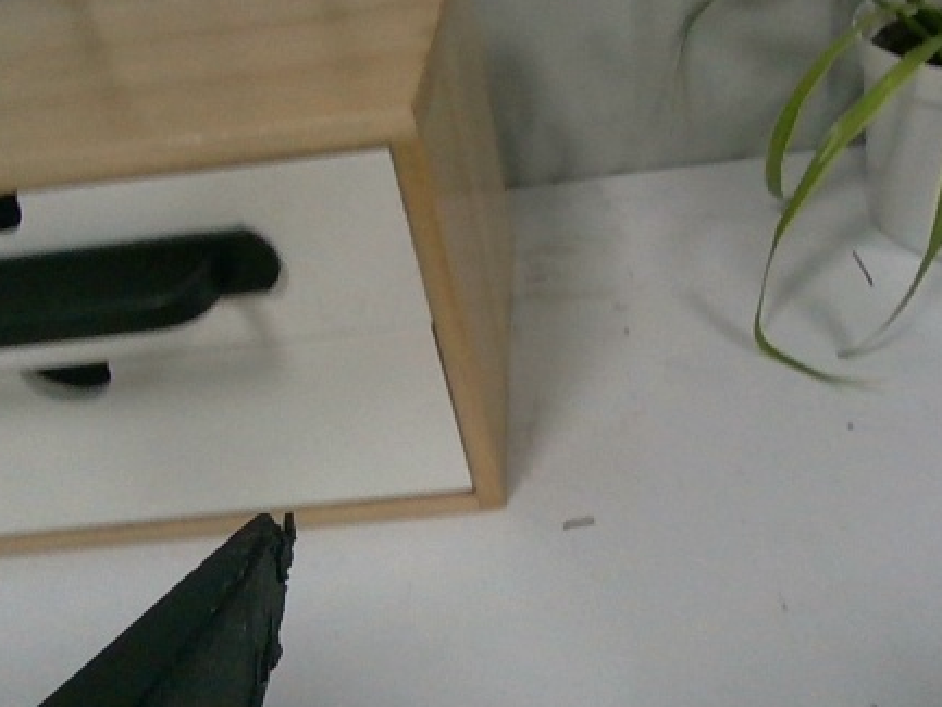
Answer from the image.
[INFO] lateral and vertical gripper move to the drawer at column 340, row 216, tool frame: 8 centimetres left, 6 centimetres down
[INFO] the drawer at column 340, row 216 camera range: 32 centimetres
